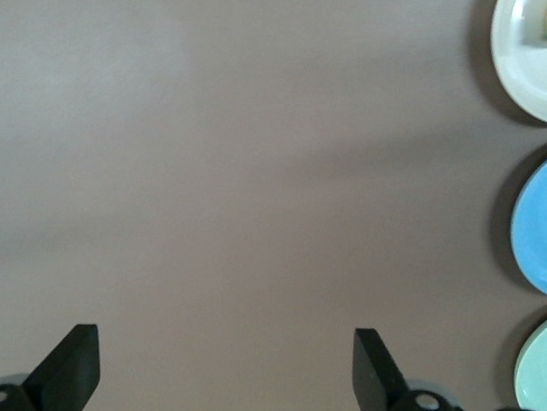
How far into the scene is the spot at pixel (54, 206), counting from the camera (cm)? -> Approx. 47 cm
Tell me how far into the scene the spot at pixel (439, 196) sits, measured from the camera. [cm] -> Approx. 49 cm
Roughly how far is the spot at pixel (439, 196) from the spot at pixel (465, 168) in the actual scene (cm)? -> Approx. 4 cm
For this image, determine the depth of the spot at pixel (385, 189). [cm] -> Approx. 48 cm
